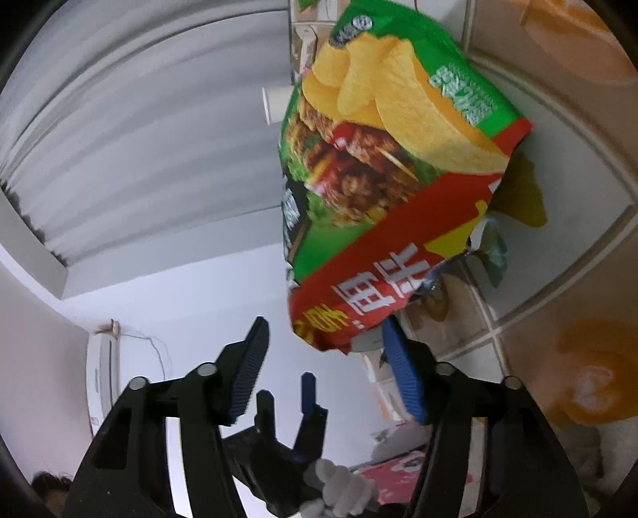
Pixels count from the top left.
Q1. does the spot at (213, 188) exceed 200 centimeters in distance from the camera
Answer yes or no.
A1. no

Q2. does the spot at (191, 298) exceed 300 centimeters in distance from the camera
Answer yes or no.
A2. no

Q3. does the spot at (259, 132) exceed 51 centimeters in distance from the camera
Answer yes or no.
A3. yes

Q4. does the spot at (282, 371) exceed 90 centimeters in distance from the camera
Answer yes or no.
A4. yes

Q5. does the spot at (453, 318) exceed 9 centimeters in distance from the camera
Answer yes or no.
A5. yes

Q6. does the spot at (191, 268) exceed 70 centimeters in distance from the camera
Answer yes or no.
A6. yes

